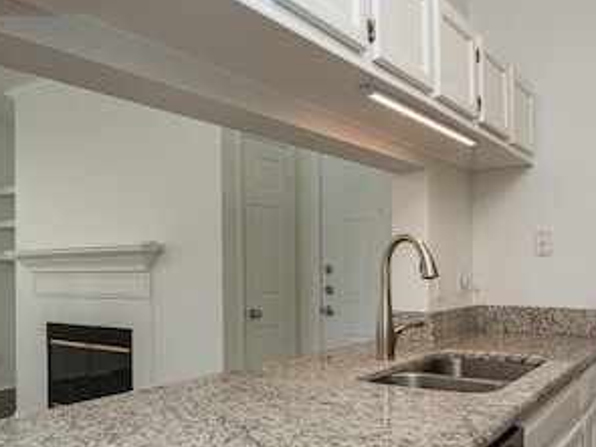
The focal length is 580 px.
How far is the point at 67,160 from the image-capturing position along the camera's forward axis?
4.42 metres

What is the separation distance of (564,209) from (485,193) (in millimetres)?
375

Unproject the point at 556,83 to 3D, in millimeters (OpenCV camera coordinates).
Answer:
(1210, -642, 2778)

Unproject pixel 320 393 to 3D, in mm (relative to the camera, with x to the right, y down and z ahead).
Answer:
(57, 439, 1456)

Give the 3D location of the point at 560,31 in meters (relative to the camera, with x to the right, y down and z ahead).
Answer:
(1.23, -0.88, 2.79)

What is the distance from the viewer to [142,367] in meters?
3.70

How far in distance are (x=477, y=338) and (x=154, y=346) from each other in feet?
6.81

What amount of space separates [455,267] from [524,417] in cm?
138

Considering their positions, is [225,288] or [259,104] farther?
[225,288]

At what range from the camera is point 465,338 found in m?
2.52

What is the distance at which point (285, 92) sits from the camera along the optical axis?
61.2 inches

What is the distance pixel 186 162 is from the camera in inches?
143

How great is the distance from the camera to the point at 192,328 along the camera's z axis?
347cm

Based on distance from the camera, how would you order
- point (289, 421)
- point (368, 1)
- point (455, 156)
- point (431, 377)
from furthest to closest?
point (455, 156)
point (431, 377)
point (368, 1)
point (289, 421)

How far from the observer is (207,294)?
11.2 feet

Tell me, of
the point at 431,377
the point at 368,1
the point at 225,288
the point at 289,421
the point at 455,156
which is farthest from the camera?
the point at 225,288

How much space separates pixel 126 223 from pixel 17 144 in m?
1.57

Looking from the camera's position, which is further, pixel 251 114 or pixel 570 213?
pixel 570 213

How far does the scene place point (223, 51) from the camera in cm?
129

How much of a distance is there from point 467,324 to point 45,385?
3.25 metres

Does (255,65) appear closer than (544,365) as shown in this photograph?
Yes

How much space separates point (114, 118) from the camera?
4.10 m

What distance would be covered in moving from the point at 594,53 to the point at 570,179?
1.87ft
